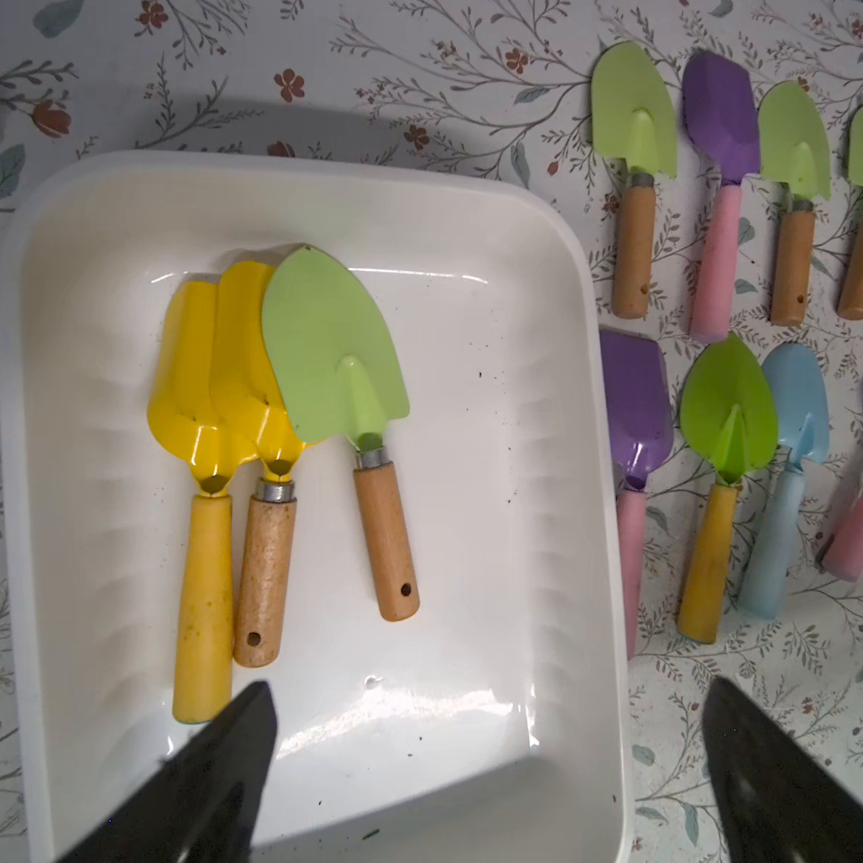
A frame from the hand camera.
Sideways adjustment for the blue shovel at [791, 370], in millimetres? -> 235 millimetres to the right, approximately.
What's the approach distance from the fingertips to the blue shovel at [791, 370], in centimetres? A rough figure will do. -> Roughly 29 centimetres ahead of the tips.
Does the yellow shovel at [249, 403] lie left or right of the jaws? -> My answer: left.
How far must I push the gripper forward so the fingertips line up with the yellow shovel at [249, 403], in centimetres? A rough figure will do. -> 14 centimetres ahead.
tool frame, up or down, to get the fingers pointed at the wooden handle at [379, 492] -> Move the gripper down.
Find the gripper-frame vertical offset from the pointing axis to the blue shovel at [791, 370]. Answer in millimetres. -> The gripper should go 41 millimetres down.
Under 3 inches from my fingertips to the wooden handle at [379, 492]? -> No
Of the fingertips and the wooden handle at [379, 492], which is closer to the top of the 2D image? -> The wooden handle at [379, 492] is nearer the top of the 2D image than the fingertips.
